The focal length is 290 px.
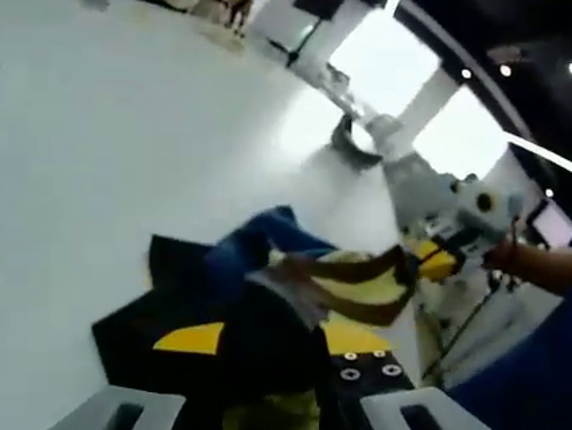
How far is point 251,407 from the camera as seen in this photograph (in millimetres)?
138

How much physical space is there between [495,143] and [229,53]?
565.6 cm

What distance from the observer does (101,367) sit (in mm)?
111

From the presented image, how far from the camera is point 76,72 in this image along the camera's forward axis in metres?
0.256

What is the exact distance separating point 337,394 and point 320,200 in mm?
391

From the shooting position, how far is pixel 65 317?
0.113 m

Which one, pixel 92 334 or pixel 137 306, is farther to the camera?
pixel 137 306

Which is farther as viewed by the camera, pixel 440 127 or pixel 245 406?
pixel 440 127

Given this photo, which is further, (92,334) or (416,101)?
(416,101)

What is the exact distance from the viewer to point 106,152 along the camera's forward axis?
216 millimetres

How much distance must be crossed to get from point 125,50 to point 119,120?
255mm

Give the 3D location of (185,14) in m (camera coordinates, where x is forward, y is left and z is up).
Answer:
(1.088, 0.486, 0.979)

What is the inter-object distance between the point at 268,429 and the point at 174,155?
26.3 cm

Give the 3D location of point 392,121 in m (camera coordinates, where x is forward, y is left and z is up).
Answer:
(3.763, -1.539, 1.310)

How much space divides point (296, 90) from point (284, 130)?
65.7 centimetres

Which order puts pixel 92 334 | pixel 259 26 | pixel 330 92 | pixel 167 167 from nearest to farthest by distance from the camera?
1. pixel 92 334
2. pixel 167 167
3. pixel 330 92
4. pixel 259 26

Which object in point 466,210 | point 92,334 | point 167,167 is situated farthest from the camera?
point 466,210

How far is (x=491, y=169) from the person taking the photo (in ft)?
15.213

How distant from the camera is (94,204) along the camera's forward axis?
17.6 cm

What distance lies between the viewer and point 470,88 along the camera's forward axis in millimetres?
4154

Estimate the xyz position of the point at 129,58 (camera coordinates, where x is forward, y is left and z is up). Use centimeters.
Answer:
(37.7, 26.1, 26.0)

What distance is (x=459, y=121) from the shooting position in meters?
4.472

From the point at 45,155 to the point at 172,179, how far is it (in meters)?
0.124
